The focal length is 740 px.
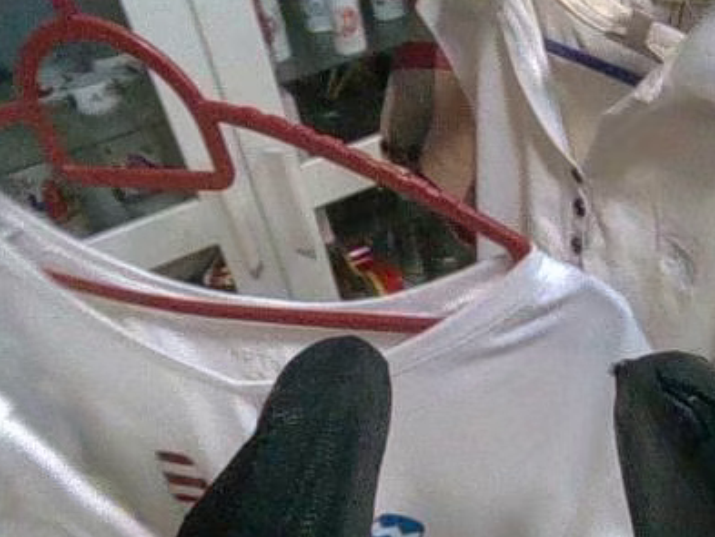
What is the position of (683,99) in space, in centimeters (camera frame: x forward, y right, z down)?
(33.7, 15.2, -7.9)

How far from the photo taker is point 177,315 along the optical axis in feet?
1.096

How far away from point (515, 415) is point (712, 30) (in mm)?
186

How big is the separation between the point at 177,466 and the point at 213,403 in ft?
0.179

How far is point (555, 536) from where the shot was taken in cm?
33.0

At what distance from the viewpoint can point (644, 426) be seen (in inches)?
3.35

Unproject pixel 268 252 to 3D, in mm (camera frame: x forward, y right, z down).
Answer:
(1016, -117, -20)

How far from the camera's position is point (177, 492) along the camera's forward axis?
393 mm

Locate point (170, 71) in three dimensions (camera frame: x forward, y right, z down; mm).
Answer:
(265, -63, -66)

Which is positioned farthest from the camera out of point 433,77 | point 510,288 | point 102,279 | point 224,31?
point 224,31

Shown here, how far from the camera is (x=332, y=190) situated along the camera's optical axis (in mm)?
1015

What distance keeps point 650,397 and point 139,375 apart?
0.305m

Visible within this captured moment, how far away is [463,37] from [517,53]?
0.036m

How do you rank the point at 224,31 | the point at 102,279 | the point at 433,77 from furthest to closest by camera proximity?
the point at 224,31
the point at 433,77
the point at 102,279

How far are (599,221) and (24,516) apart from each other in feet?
1.037

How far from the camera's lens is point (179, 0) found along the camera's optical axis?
0.826 metres

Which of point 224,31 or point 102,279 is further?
point 224,31

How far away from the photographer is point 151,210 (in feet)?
3.341

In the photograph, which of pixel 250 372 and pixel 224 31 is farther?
pixel 224 31

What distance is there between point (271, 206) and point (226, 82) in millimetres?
167

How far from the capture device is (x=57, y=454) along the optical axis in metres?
0.257

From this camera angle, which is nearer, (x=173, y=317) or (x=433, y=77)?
(x=173, y=317)

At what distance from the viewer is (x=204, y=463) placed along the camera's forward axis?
14.65 inches
